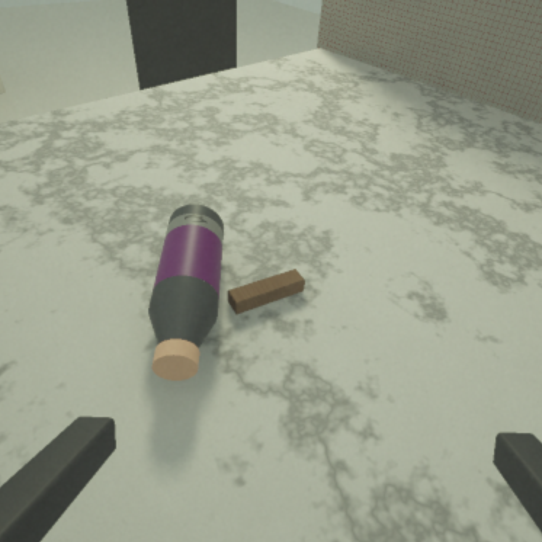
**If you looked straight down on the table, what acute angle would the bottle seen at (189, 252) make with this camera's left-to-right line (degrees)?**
88

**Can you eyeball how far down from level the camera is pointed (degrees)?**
42

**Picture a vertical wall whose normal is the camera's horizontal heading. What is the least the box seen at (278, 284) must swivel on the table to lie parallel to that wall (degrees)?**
28

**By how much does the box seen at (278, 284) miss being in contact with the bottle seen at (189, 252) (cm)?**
0.8

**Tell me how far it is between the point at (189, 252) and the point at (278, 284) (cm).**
8.1

